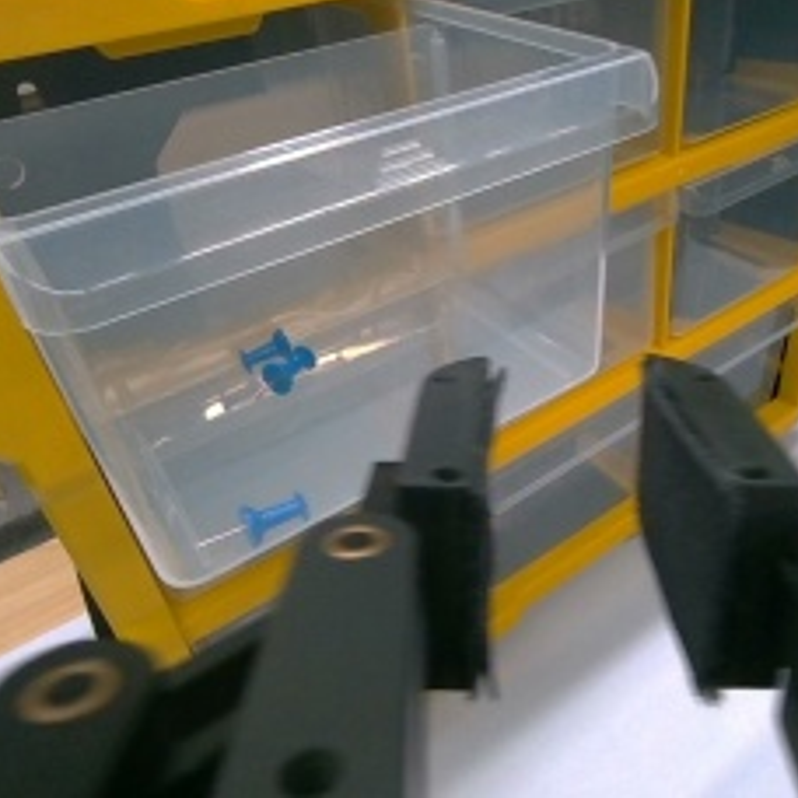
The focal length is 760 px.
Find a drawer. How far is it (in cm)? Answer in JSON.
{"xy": [334, 232], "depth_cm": 11.4}
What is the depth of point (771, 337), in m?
0.411
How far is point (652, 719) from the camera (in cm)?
33.7
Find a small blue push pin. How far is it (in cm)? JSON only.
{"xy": [260, 519], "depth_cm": 15.1}
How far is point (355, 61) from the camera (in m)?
0.184
